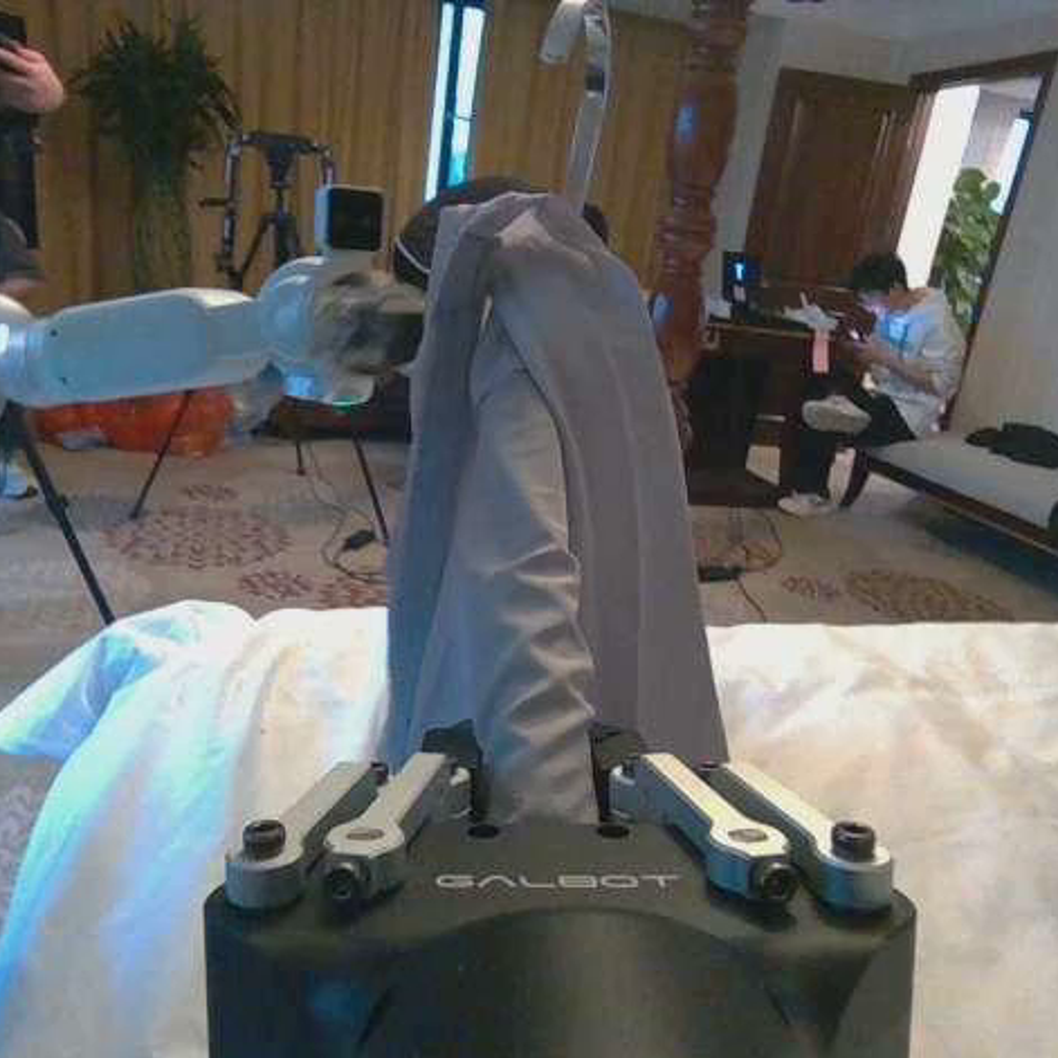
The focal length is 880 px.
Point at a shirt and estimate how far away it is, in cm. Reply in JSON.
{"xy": [926, 335], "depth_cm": 370.7}
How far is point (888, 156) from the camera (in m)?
4.77
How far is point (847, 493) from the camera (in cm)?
413.6
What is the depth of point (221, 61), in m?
4.43
